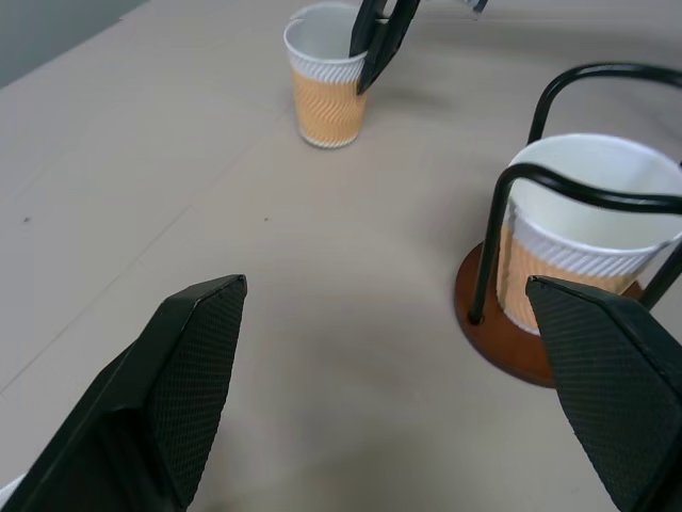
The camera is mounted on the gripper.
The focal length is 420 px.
Ranking the surface at x=33, y=274 and the surface at x=249, y=490 by distance from the camera, which comes out farther?
The surface at x=33, y=274.
So how far away from us is the surface at x=454, y=321 in this picture?
0.250 meters.
The surface at x=336, y=272 or the surface at x=586, y=367, farther from camera?
The surface at x=336, y=272.
The surface at x=336, y=272 and the surface at x=454, y=321: distance?
0.083 meters.
